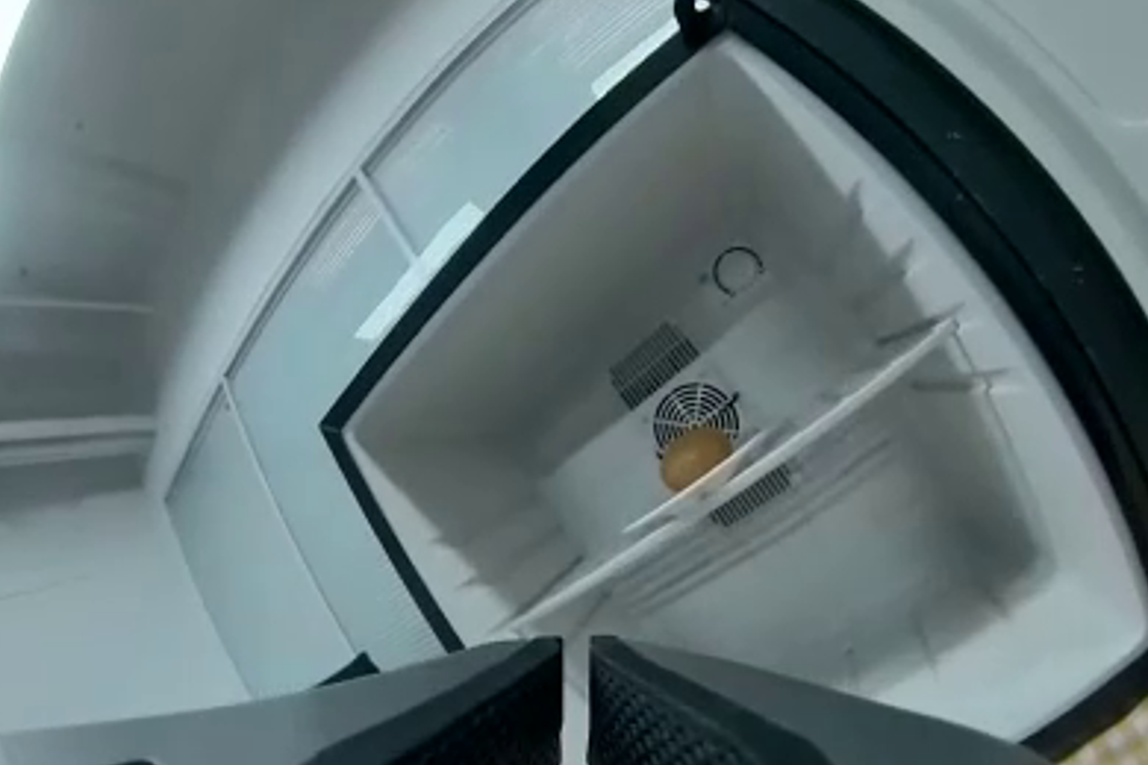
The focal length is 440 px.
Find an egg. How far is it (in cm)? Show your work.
Location: (696, 454)
Opposite edges: (663, 477), (722, 433)
Apparent span = sqrt((722 - 663)**2 + (477 - 433)**2) = 74 px
Physical span ~ 5.4 cm
Distance from the camera = focal length * physical span / apparent span = 440 * 5.4 / 74 = 32.1 cm
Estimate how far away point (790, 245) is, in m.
0.358
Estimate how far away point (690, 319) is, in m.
0.417
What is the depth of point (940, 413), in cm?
28.6
